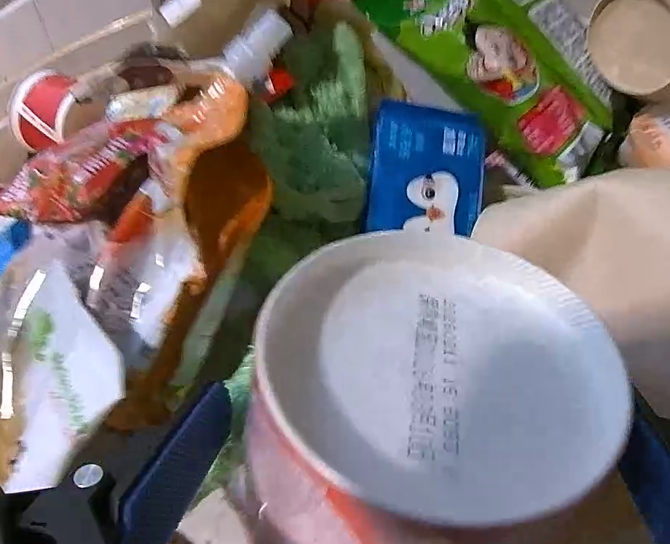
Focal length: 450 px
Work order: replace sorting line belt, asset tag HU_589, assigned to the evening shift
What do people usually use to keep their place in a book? A bookmark
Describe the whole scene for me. A dark gripper is reaching into a messy pile of packaging and wrappers, with an upside-down paper cup between its jaws. Around it are colourful packets, crumpled green plastic and an orange wrapper. Pale tiles show at the upper left.
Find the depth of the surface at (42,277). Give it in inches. about 5.7 inches
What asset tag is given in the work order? HU_589
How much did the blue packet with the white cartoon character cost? The photo doesn't show what the blue packet cost, so I can't tell.
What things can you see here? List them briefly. There is an upturned paper cup, a blue packet with a white cartoon character, a green packet, red and orange wrappers, crumpled green plastic, a red and white cup and the dark gripper jaws.
